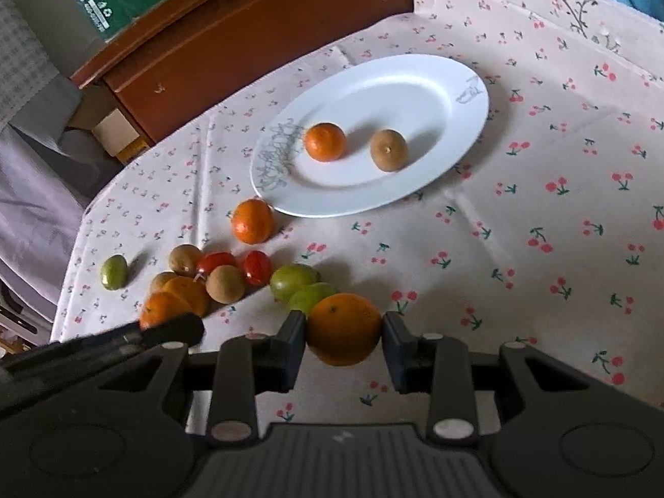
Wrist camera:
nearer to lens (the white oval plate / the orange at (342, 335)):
The orange.
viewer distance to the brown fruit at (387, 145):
0.24 m.
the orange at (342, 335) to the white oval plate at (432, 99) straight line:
0.23 m.
